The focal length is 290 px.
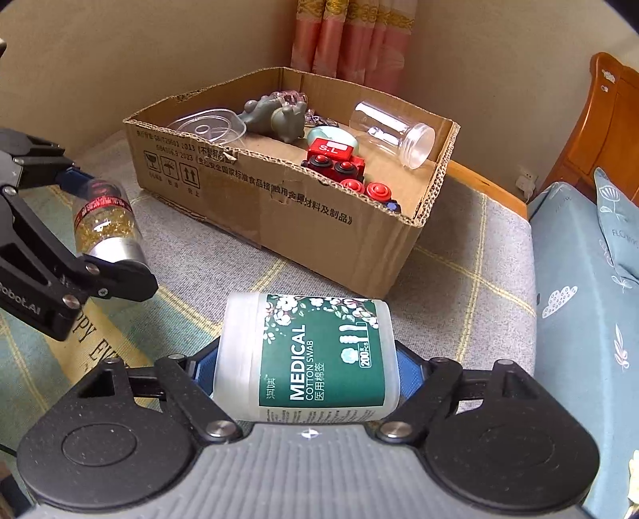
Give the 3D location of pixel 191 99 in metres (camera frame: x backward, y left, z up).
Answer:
(-0.250, 0.120, 0.179)

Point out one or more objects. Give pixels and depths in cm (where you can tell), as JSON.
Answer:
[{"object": "cardboard box", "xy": [280, 203], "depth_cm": 18.0}, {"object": "red toy train", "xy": [334, 159], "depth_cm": 23.8}, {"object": "clear jar", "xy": [393, 137]}, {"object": "clear lid", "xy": [208, 125]}, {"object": "white cotton swab jar", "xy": [308, 359], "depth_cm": 11.6}]

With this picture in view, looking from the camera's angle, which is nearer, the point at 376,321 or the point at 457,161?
the point at 376,321

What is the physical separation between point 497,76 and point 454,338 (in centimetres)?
121.0

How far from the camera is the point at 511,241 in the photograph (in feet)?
0.93

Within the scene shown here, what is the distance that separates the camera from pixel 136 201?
24.3 centimetres

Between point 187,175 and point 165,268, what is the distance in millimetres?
73

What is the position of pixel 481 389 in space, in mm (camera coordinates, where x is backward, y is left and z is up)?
(-80, -56, -38)

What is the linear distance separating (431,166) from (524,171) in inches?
43.40

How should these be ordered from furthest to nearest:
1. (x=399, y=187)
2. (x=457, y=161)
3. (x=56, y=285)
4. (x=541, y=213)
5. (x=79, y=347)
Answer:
(x=457, y=161), (x=541, y=213), (x=399, y=187), (x=79, y=347), (x=56, y=285)

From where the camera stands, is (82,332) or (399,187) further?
(399,187)

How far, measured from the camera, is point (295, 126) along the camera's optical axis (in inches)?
11.36

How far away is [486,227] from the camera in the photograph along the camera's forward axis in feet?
0.95

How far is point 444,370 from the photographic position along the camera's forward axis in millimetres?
81

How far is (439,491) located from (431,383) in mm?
40

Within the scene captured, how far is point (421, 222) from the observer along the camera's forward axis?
15.1 centimetres

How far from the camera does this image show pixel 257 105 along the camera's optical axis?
27.9 cm

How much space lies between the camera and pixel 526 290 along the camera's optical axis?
0.779 ft
